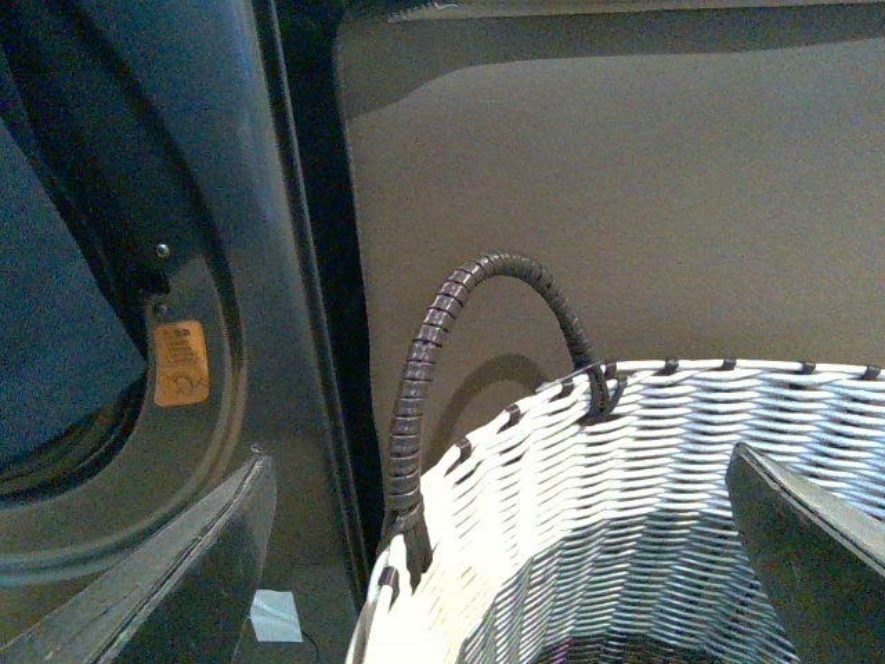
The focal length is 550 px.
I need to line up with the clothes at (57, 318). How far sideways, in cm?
20.1 centimeters to the left
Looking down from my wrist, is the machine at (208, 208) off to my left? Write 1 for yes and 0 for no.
1
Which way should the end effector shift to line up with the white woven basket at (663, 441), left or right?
Right
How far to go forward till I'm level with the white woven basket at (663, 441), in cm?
17.4 centimeters
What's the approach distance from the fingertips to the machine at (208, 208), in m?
0.212 meters
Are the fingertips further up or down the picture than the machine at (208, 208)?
Down
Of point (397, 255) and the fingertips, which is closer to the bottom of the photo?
The fingertips
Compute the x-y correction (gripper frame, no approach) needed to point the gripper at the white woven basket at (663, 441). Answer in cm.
12.1 centimeters to the right, 14.5 centimeters down
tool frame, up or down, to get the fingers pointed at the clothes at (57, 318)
Down
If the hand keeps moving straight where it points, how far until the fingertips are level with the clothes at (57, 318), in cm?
16.5 centimeters
